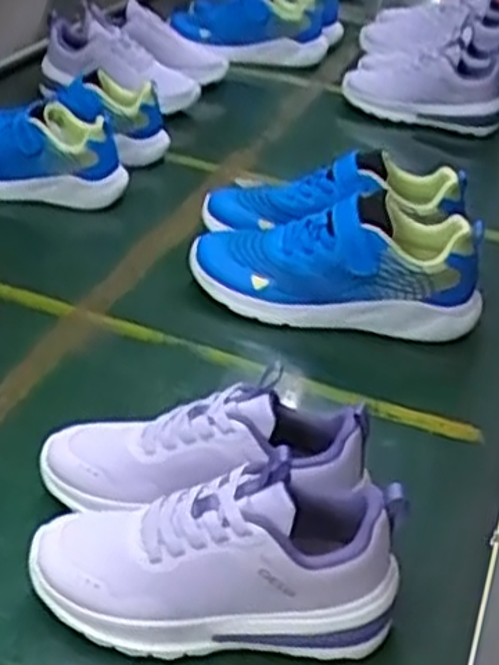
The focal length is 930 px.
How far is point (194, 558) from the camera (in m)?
0.507
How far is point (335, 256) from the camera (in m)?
0.800
